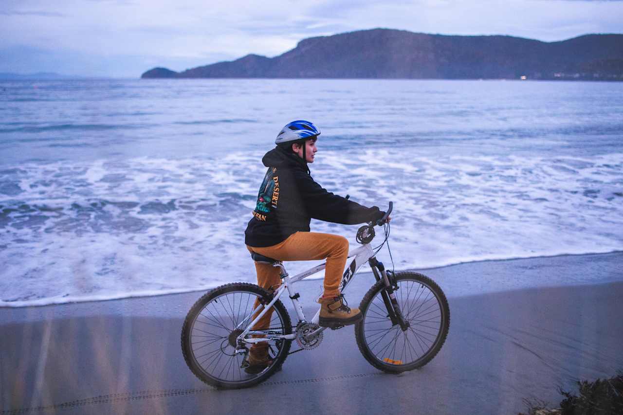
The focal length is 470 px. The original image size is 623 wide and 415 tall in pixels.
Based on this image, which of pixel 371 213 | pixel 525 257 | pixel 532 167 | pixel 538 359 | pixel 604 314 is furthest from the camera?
pixel 532 167

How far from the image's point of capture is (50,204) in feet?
33.2

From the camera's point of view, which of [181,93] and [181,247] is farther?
[181,93]

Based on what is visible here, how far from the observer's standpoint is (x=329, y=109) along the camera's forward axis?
135 feet

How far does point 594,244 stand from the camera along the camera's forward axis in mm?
7359

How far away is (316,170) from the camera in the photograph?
15.3 metres

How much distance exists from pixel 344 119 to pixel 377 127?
15.2 feet

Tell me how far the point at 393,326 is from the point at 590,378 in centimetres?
154

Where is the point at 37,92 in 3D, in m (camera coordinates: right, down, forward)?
(-35.97, -15.09, 62.25)

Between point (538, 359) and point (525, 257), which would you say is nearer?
point (538, 359)

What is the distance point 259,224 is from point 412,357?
1827mm

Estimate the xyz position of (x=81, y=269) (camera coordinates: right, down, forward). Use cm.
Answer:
(-307, 83, 632)

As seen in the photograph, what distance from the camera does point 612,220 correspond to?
888cm

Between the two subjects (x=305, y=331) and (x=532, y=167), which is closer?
(x=305, y=331)

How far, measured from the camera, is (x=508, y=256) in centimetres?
680

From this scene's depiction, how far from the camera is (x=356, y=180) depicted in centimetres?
1341

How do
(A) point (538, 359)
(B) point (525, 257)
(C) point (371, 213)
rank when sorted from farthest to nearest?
(B) point (525, 257)
(A) point (538, 359)
(C) point (371, 213)

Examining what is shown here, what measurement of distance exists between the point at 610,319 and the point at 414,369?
7.58 ft

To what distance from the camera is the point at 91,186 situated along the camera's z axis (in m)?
12.4

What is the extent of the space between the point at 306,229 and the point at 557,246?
545 centimetres

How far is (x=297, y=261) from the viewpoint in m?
6.89

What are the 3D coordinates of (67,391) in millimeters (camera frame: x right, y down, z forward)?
(-1792, 1354, 3486)

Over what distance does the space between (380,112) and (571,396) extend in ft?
121
